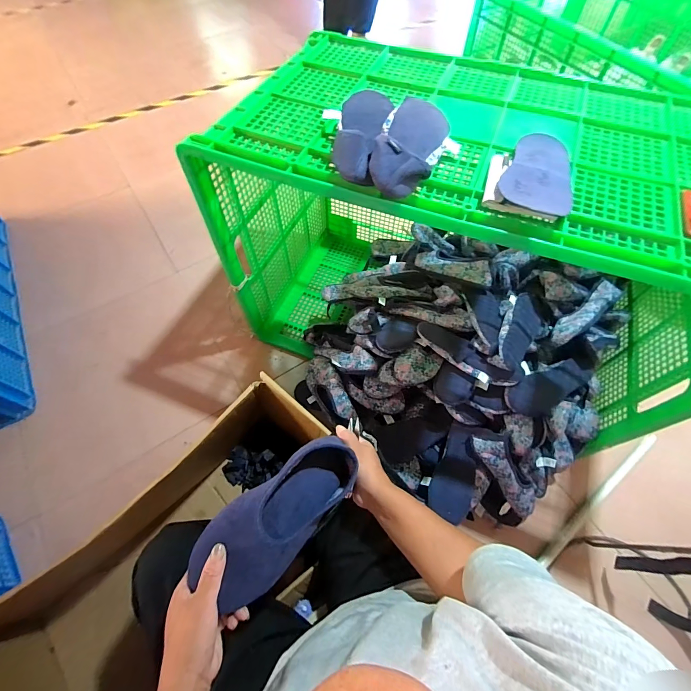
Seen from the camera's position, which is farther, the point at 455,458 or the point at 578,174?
the point at 455,458

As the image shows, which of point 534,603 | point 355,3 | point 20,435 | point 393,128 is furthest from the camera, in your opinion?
point 355,3

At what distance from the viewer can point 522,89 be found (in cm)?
74.3

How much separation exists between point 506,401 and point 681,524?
1.047 meters

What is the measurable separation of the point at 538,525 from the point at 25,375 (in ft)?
5.082

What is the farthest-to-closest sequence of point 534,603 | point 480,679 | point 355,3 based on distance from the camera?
point 355,3, point 534,603, point 480,679

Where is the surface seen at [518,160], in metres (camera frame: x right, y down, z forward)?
(0.291, -0.310, 0.592)

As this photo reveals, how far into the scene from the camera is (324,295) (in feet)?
3.517

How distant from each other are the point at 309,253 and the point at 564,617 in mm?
1211

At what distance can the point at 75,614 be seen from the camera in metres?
0.813

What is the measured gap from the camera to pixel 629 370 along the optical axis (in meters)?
0.849

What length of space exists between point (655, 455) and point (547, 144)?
130.3cm

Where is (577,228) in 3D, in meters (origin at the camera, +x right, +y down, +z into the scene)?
(0.353, -0.178, 0.536)

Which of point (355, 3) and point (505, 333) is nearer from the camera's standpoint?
point (505, 333)

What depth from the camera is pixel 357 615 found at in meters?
0.450

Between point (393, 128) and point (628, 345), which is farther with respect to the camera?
point (628, 345)

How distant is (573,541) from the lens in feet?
2.882

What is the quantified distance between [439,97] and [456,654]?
2.870 ft

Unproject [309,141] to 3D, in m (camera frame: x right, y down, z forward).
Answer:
(-0.065, -0.372, 0.640)

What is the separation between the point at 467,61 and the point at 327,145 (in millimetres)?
447

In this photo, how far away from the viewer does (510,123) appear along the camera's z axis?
669 mm

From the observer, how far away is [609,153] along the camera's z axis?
2.101 feet

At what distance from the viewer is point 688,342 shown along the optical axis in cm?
70.2
